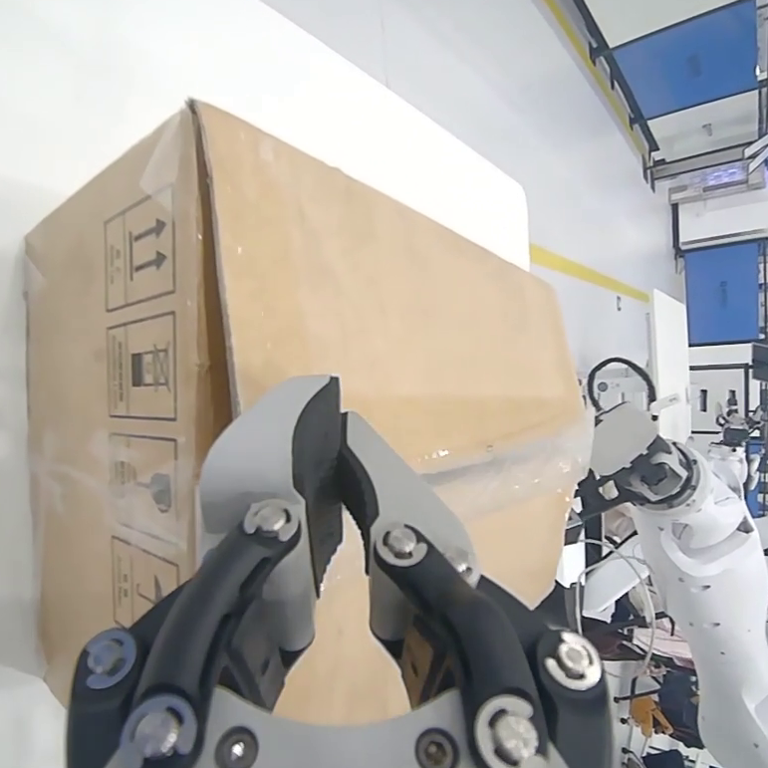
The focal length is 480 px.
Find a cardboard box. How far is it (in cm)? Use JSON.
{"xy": [221, 263], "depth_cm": 13.5}
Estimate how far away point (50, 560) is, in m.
0.224
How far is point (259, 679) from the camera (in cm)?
8.7
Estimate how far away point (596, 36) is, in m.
3.124
